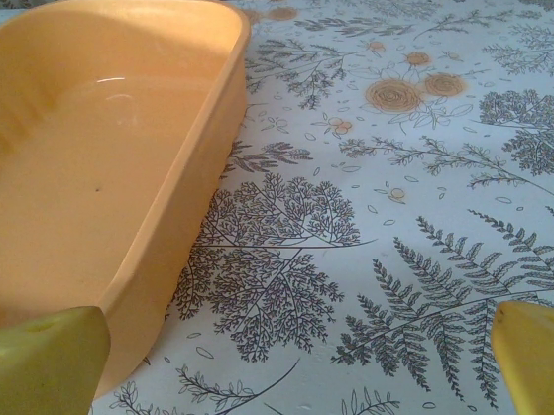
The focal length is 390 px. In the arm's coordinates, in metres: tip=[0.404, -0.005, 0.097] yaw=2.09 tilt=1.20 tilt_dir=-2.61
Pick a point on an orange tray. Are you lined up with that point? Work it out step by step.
Orange tray: at (110, 98)
Where the gripper would land if lowered vertically: (308, 409)
Gap right in the picture ~ -0.140 m
Gap up in the picture ~ 0.203 m
Picture right, in the arm's axes = (cos(yaw), sin(yaw)) = (cos(2.09), sin(2.09)) = (-0.496, 0.868)
Picture up, in the arm's axes = (-sin(yaw), cos(yaw)) = (-0.868, -0.496)
Move = gap right * picture right + gap up * picture up = -0.140 * (-0.496, 0.868) + 0.203 * (-0.868, -0.496) = (-0.107, -0.222) m
Goal = tip + move = (0.404, -0.005) + (-0.107, -0.222) = (0.297, -0.227) m
Distance to move = sqrt((-0.107)**2 + (-0.222)**2) = 0.246 m
Lined up (within 0.02 m)? 0.246 >= 0.02, so no
